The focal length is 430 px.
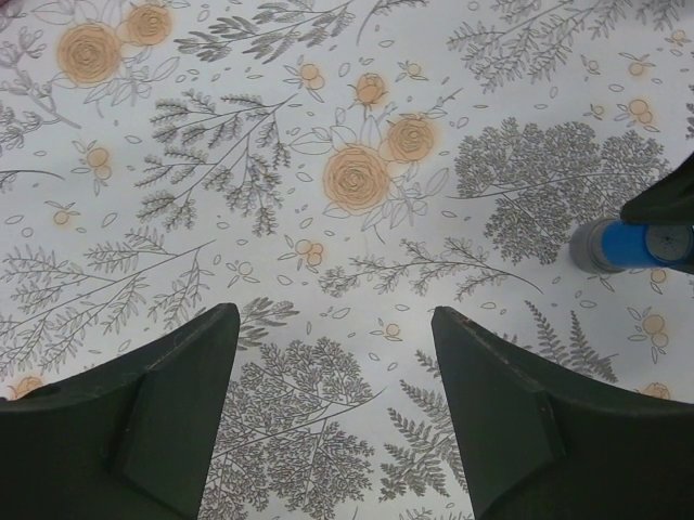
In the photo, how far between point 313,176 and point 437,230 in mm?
81

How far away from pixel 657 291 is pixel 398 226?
0.16 metres

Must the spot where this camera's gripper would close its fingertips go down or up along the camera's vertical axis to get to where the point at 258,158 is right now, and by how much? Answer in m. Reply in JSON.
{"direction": "up", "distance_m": 0.082}

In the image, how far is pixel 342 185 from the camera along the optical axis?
0.841 feet

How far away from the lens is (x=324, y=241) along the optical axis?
25.5cm

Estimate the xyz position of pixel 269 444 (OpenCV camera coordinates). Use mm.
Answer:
(-41, 107, 250)

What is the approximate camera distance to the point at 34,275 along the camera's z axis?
255mm

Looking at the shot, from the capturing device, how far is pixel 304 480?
0.25 m

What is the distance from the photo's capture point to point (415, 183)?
25.6cm

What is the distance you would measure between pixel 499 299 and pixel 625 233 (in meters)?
0.07

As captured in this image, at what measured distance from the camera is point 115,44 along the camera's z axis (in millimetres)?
260

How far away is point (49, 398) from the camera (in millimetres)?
69

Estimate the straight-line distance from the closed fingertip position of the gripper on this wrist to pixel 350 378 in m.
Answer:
0.11

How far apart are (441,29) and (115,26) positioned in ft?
0.66

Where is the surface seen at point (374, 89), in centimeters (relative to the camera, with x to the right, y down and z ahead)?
(2.2, -10.7, 25.9)

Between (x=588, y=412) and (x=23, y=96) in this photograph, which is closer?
(x=588, y=412)

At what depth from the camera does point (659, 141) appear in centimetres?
25.7

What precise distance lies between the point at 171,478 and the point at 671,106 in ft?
1.07

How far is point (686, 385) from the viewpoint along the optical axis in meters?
0.25

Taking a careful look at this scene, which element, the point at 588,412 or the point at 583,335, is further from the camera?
the point at 583,335

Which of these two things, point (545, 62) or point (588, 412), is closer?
point (588, 412)

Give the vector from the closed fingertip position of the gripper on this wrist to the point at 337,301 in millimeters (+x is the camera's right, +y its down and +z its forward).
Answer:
(1, 4, 104)

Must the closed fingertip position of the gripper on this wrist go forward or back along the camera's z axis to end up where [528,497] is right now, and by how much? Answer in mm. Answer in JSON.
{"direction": "back", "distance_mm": 72}

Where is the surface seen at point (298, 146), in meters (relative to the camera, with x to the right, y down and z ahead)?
(-0.024, -0.071, 0.257)
